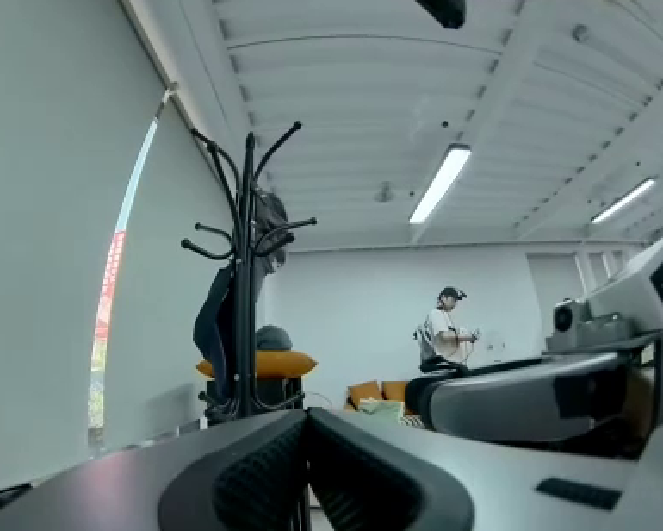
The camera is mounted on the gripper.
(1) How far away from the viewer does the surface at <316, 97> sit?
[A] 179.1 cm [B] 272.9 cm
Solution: A
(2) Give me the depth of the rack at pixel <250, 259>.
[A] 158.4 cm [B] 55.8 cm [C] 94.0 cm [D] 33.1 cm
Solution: B
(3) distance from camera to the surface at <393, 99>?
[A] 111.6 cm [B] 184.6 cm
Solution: B
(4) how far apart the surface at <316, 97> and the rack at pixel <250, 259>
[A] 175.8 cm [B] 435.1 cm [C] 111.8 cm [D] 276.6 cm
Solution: A
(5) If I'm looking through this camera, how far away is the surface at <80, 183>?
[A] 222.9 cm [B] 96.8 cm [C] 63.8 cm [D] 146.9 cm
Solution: C
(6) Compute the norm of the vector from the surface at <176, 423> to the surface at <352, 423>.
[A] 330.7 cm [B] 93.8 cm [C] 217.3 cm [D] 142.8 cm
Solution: D
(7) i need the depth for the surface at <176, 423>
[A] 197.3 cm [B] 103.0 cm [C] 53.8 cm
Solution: B
